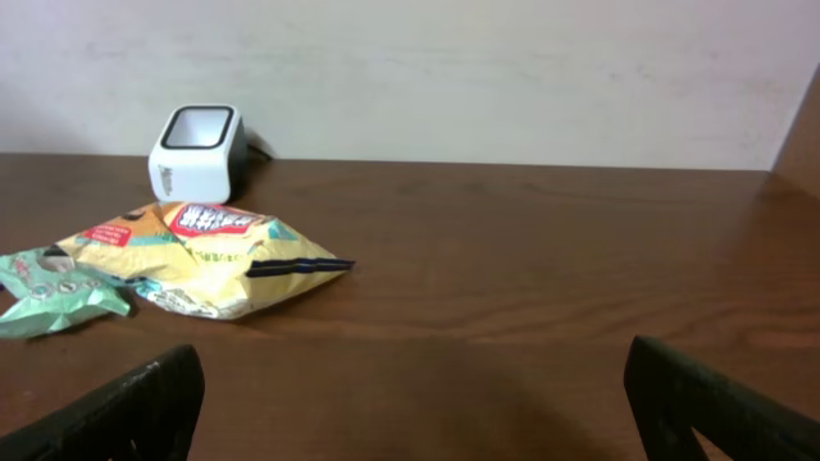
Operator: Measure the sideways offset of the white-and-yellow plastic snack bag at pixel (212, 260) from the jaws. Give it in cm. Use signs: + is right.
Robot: -15.5
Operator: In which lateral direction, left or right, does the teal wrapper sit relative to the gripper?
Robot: left
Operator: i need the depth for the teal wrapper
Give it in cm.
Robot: 31.1
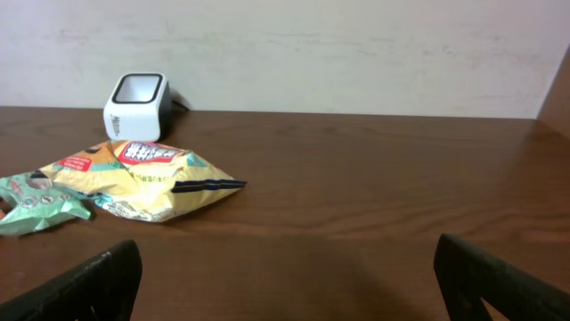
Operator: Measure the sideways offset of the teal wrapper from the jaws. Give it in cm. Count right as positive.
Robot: -25.9
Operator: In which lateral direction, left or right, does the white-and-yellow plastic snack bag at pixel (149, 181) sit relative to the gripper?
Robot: left
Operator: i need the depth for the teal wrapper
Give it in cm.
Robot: 31.1
